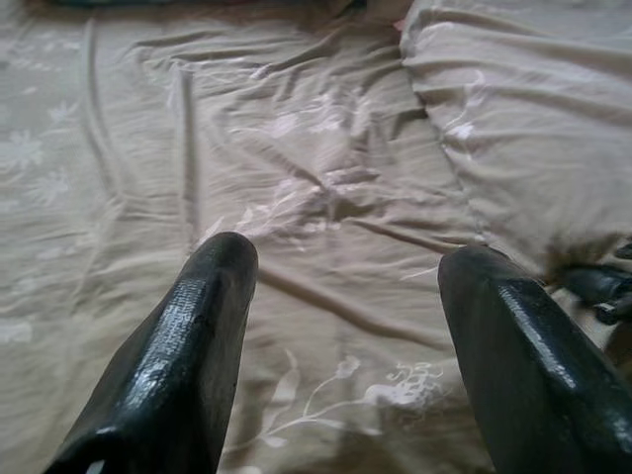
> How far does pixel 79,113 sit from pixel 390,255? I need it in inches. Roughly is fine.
Around 21 in
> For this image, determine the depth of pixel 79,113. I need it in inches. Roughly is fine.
Around 25 in
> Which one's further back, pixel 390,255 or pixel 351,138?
Pixel 351,138
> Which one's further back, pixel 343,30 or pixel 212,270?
Pixel 343,30
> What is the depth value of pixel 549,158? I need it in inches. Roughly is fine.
Around 15 in
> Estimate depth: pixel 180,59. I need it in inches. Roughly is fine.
Around 28 in
